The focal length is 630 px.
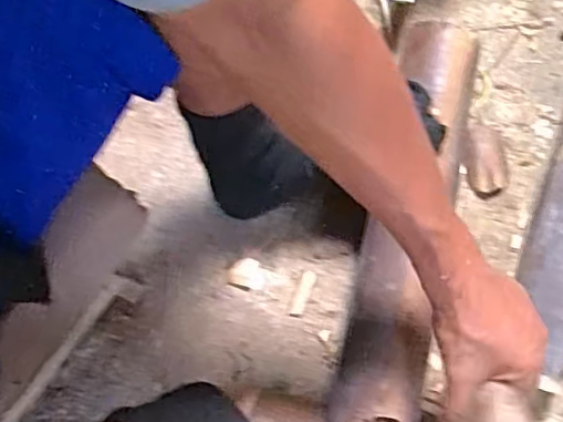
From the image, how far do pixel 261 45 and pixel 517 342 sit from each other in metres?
0.272

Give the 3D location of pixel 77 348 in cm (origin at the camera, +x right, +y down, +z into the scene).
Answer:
(-19.7, 13.9, 67.6)

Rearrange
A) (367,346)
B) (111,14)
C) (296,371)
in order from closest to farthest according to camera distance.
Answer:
1. (111,14)
2. (367,346)
3. (296,371)

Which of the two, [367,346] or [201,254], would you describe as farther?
[201,254]

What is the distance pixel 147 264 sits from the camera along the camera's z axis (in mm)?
684

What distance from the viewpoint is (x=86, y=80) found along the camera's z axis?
17.99 inches

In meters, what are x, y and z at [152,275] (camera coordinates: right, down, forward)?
(-0.127, 0.067, 0.680)

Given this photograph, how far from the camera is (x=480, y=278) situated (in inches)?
16.79

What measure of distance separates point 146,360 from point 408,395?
28.2 centimetres

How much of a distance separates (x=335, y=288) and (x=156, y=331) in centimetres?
18.6

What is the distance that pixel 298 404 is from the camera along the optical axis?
1.948ft

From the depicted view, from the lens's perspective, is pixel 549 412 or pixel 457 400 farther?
pixel 549 412

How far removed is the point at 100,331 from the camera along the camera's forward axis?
0.677m

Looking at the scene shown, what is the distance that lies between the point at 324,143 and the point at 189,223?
0.339 m

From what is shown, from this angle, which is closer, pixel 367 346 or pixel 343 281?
pixel 367 346

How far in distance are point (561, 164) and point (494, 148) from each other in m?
0.089

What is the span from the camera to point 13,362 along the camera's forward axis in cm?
53.7

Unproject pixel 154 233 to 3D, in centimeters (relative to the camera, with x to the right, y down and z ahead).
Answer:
(-12.7, 2.5, 69.2)

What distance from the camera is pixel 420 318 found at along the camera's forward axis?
52.6cm

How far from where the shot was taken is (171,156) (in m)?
0.711

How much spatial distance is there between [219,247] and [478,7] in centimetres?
40.3

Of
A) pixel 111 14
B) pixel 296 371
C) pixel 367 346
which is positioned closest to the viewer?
pixel 111 14

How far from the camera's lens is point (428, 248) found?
406 mm
